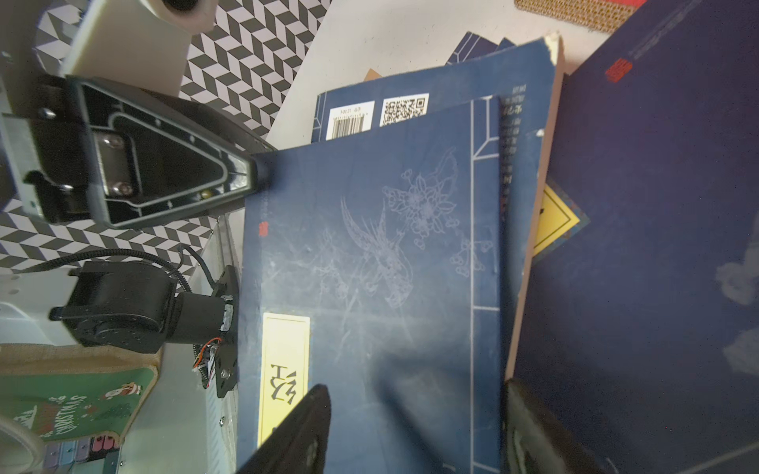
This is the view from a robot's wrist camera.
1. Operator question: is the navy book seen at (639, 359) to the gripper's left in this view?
No.
